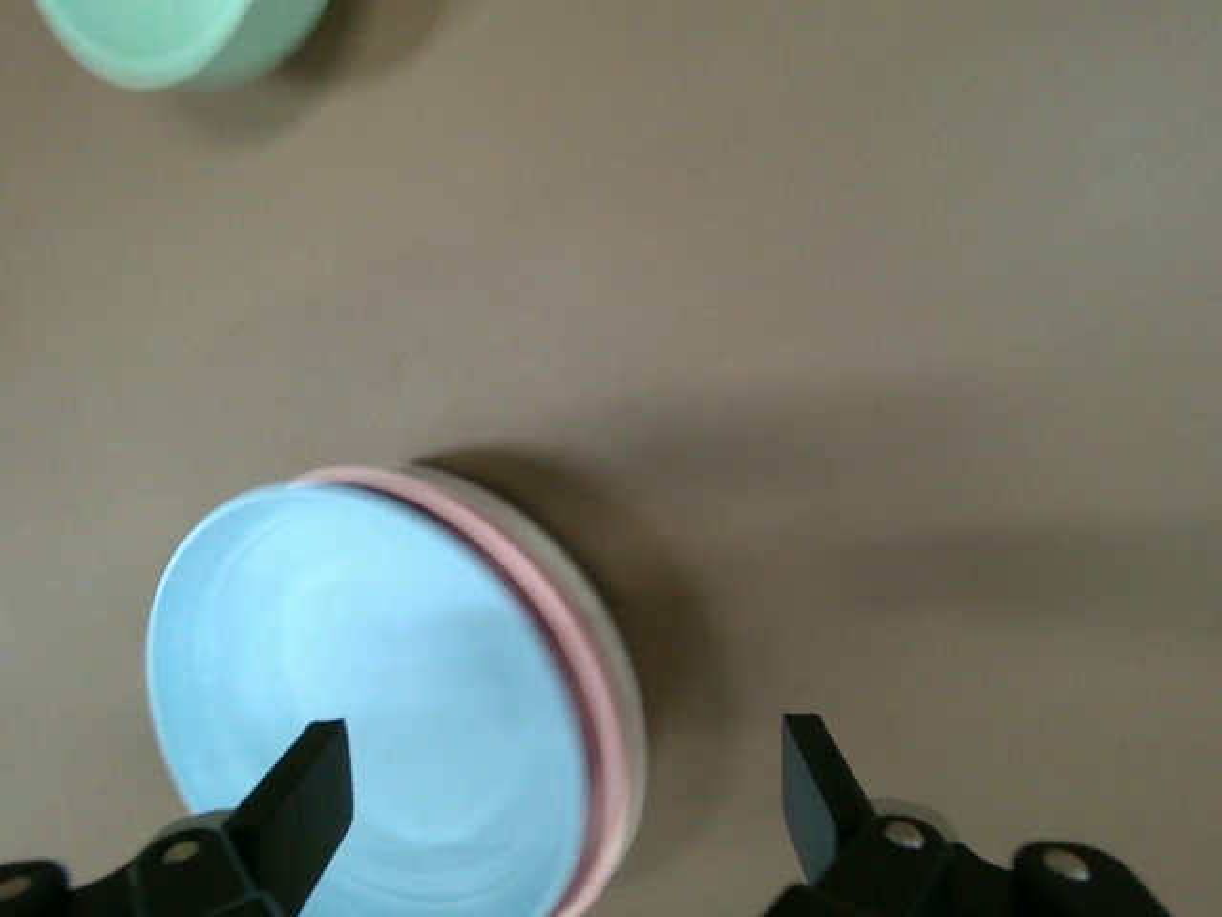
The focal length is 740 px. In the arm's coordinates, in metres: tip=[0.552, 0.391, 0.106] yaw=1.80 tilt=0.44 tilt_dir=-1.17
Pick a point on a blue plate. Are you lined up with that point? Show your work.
Blue plate: pixel (365, 696)
Going straight down, the gripper lands at: (712, 577)
Offset right in the picture ≈ -0.128 m
Offset up in the picture ≈ -0.053 m
Picture right, in the arm's axes = (cos(yaw), sin(yaw)) = (cos(1.80), sin(1.80)) = (-0.227, 0.974)
Picture up, in the arm's axes = (-sin(yaw), cos(yaw)) = (-0.974, -0.227)
Move = offset right × picture right + offset up × picture up = -0.128 × (-0.227, 0.974) + (-0.053) × (-0.974, -0.227) = (0.081, -0.113) m
Goal = tip + move = (0.552, 0.391) + (0.081, -0.113) = (0.633, 0.278) m
Distance to move = √(0.081² + (-0.113)²) = 0.139 m
Lined up (within 0.02 m)? 0.139 ≥ 0.02, so no
